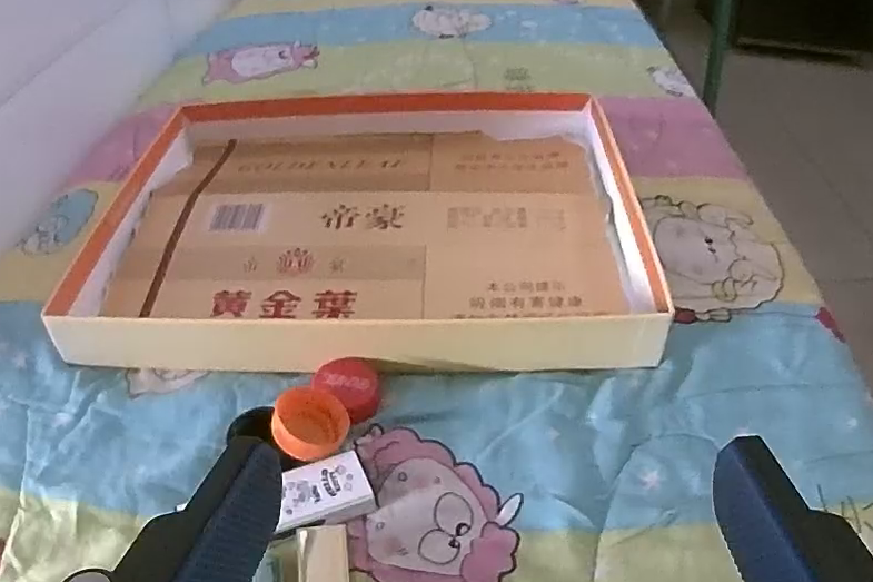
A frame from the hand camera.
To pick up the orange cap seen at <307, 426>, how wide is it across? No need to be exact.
Something like 0.03 meters.
